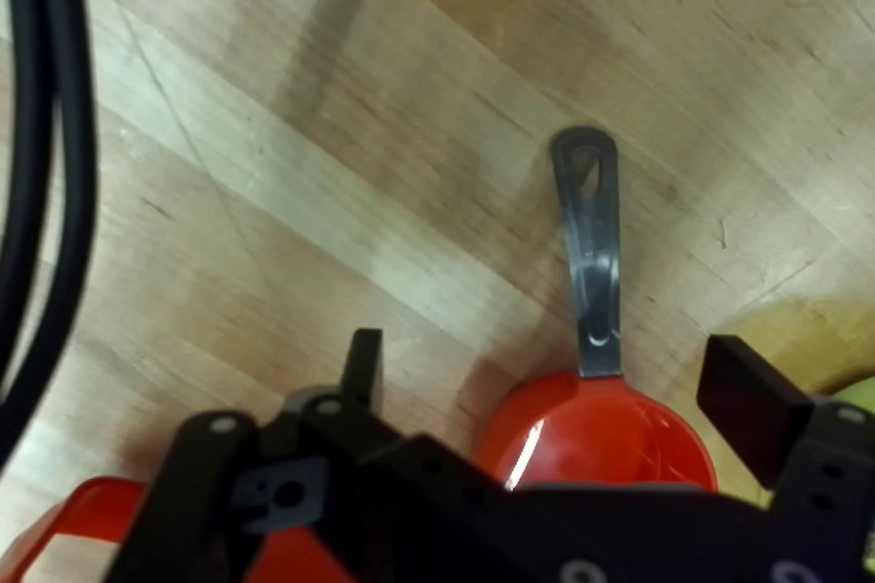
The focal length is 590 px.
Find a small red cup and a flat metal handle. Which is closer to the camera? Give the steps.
Small red cup: at (595, 438), depth ≈ 21.3 cm
Flat metal handle: at (593, 267), depth ≈ 18.0 cm
Compare the depths: 18.0 < 21.3
Answer: flat metal handle
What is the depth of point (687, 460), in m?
0.192
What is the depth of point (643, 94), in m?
0.183
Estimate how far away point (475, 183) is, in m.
0.188
